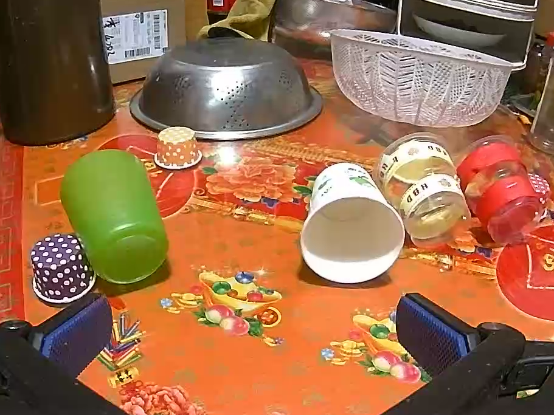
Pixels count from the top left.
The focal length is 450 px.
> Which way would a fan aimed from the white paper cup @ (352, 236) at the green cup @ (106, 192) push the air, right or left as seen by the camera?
Left
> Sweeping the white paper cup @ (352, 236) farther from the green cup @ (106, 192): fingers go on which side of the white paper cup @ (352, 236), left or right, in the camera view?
Left
